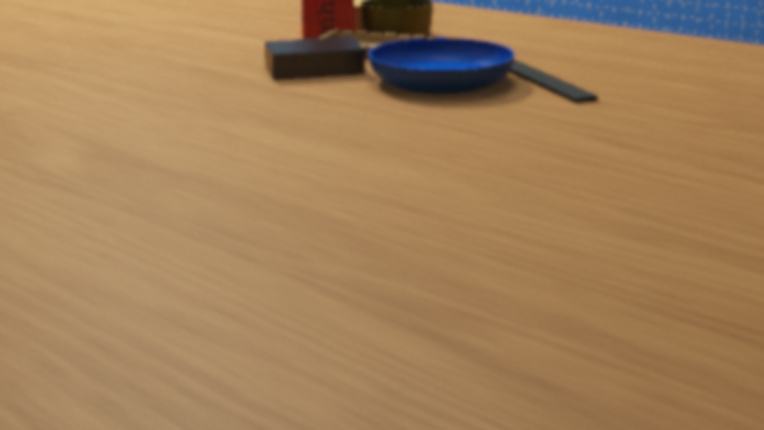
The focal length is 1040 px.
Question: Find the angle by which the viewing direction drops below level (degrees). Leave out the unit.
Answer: 22

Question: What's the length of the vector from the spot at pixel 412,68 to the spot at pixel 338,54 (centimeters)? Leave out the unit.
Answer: 8

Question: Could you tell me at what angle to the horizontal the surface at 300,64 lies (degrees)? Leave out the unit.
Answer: 89

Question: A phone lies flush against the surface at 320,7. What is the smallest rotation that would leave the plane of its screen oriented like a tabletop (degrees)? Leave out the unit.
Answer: 90

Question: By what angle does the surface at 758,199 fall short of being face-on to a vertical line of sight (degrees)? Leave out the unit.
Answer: 0

